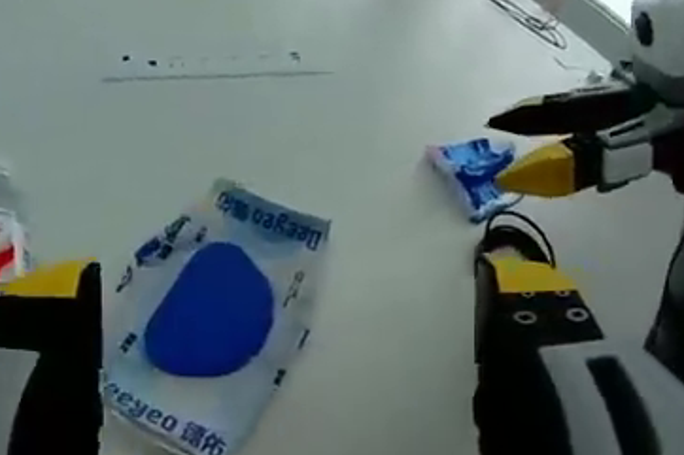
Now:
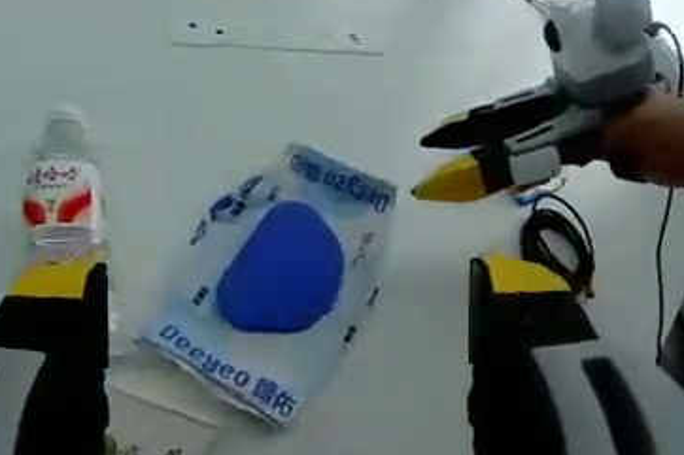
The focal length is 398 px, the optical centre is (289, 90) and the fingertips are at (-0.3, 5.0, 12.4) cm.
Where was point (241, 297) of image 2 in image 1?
[169, 342]
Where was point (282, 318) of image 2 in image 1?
[210, 361]
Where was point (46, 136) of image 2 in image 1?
out of view
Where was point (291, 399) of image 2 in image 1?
[221, 441]
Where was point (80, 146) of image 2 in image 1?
[6, 199]
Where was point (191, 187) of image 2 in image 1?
[119, 232]
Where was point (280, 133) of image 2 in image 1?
[211, 167]
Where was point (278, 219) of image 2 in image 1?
[205, 261]
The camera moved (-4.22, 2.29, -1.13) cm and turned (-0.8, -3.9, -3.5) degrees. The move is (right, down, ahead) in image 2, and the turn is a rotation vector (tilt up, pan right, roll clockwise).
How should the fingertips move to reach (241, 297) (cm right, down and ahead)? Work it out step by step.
In image 1: (169, 342)
Lens distortion: too large to triangulate
Depth ≈ 22.7 cm
Right of the camera ≈ -3.0 cm
Down from the camera ≈ 13.2 cm
Offset = (right, down, depth) - fingertips = (-3.0, 13.2, 22.7) - (-0.3, 5.0, 12.4) = (-2.7, 8.2, 10.3) cm
Between the fingers? no
